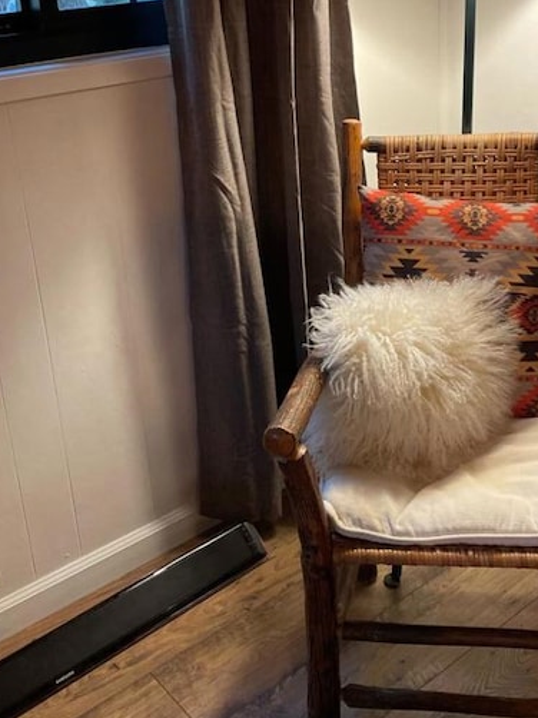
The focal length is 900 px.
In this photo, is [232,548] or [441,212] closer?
[441,212]

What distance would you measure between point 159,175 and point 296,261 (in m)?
0.34

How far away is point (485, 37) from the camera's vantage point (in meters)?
2.05

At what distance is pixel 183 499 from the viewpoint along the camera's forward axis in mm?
2113

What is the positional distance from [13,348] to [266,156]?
0.63 meters

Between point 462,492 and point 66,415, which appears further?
point 66,415

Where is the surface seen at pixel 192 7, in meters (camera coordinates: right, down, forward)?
(-0.14, -0.64, 1.60)

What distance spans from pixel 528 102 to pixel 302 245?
65cm

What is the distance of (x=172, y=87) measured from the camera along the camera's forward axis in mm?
1742

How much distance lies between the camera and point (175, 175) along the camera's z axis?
71.7 inches

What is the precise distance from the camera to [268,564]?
2.04m

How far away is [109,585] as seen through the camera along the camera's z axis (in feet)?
6.68

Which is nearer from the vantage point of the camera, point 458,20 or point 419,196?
point 419,196

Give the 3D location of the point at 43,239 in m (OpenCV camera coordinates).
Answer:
(-0.42, -0.22, 1.70)

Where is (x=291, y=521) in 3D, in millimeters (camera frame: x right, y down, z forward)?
(54, 376, 2161)

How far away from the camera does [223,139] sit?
170 cm

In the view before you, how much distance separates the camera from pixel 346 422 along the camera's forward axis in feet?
4.81

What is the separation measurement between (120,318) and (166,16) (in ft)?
1.98

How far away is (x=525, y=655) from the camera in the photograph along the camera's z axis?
1752 millimetres

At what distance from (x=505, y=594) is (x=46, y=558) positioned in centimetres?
94

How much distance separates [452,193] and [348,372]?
0.47 m
